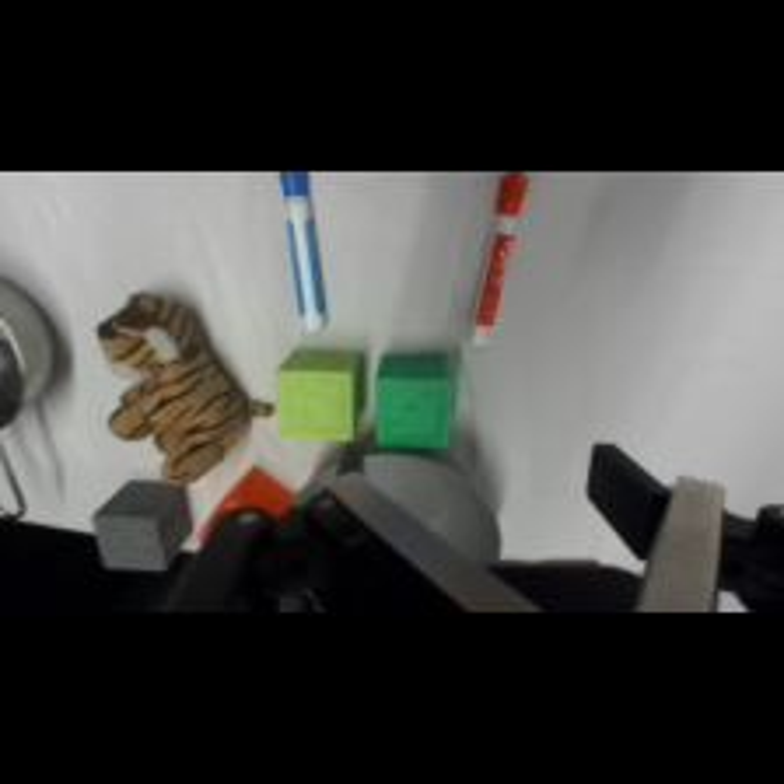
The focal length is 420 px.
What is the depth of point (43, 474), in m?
0.401
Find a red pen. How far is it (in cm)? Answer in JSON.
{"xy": [512, 190], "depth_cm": 28.1}
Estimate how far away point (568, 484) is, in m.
0.379
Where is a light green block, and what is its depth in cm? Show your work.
Location: (320, 393)
Edge pixels: (278, 395), (358, 395)
Span in pixels = 358 − 278 = 80 px
Physical span ≈ 5.8 cm
Distance from the camera = focal length × physical span / span in pixels = 420 × 5.8 / 80 = 30.4 cm
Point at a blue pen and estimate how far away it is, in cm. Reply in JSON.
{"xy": [309, 285], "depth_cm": 30.7}
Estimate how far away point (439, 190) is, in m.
0.298
